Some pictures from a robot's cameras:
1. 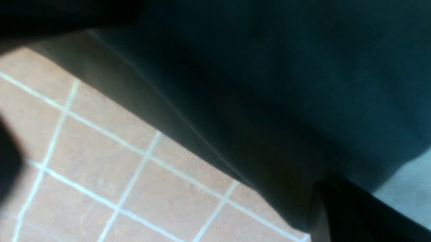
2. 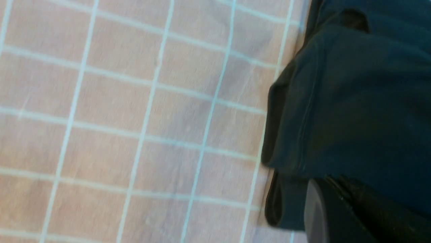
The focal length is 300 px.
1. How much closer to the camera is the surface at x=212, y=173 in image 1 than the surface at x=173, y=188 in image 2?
7.6cm
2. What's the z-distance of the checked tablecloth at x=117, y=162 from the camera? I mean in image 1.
15.5cm
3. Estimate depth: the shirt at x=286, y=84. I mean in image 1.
13.0cm
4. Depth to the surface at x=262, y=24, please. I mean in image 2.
24.4cm
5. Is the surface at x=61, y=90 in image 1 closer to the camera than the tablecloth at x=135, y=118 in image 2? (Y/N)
Y
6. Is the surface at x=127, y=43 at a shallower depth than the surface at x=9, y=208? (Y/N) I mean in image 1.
Y
